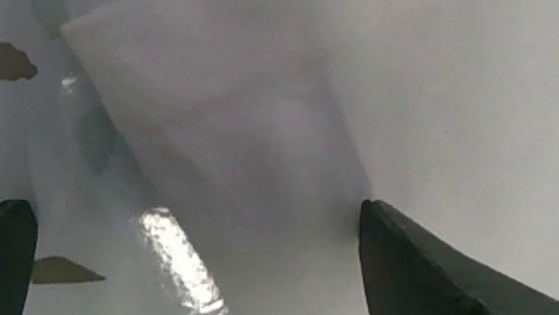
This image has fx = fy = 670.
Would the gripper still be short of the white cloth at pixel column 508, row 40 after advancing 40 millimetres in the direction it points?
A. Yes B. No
B
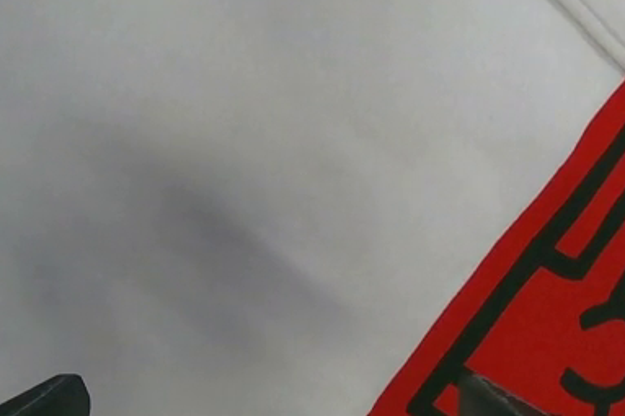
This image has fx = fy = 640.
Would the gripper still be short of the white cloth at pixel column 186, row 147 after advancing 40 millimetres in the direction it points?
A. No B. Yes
B
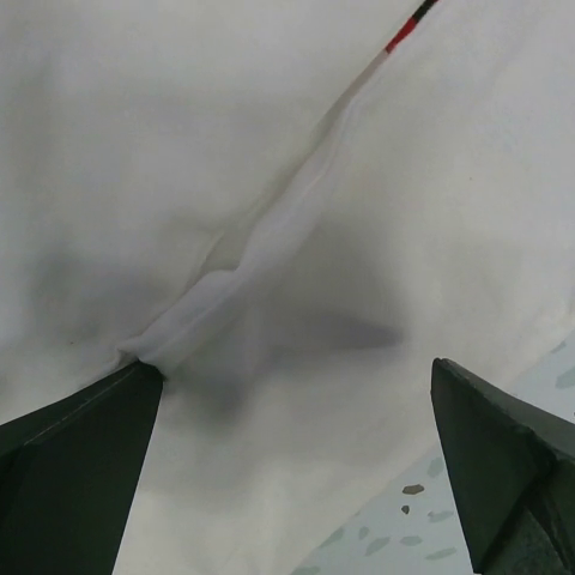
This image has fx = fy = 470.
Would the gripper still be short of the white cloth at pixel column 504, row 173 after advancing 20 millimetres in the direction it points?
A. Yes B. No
A
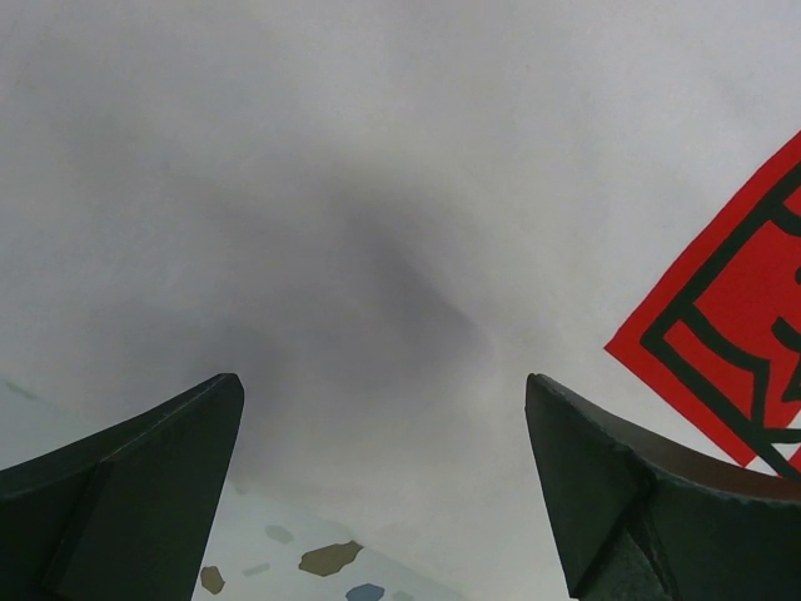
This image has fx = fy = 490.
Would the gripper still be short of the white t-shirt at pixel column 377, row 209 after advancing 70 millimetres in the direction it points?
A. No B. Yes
A
